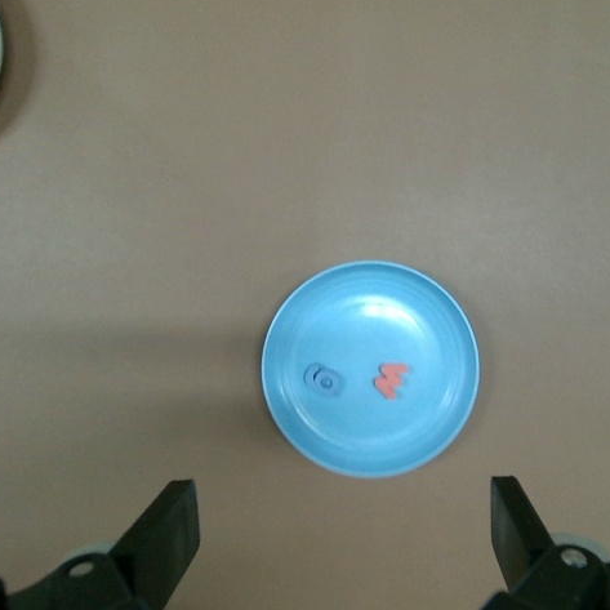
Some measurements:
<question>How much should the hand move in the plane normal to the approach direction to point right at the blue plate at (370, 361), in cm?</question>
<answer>Move the gripper 0.7 cm right and 3.1 cm down.</answer>
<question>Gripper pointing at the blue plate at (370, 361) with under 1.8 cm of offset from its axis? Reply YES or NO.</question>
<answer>NO</answer>
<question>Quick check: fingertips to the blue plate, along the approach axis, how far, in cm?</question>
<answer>30.4 cm in the pointing direction.</answer>
